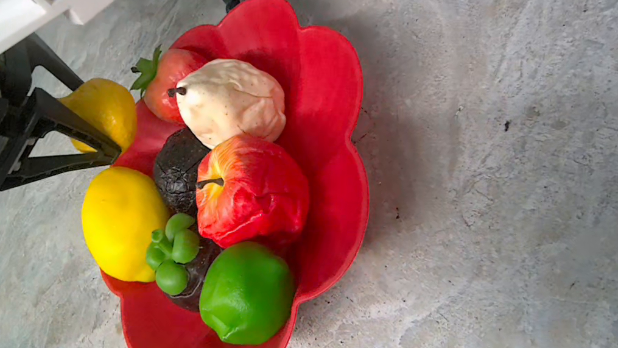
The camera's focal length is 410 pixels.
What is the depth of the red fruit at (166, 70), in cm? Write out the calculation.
Actual span ≈ 5.0 cm
Endpoints: (151, 110), (175, 48)
Span in the image = √((175 - 151)² + (110 - 48)²) = 66 px
Depth = focal length × actual span / span in the image = 410 × 5.0 / 66 = 31.1 cm
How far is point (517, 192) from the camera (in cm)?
21.6
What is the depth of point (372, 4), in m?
0.30
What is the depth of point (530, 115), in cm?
22.2
